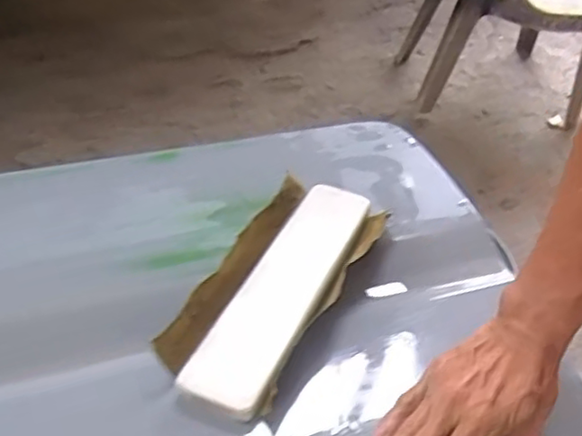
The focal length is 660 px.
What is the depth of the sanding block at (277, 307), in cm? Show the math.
Edge pixels: (334, 186), (196, 400)
True size ≈ 21.4 cm
Apparent size = sqrt((334 - 196)^2 + (400 - 186)^2) = 255 px
Distance = focal length * true size / apparent size = 660 * 21.4 / 255 = 55.4 cm
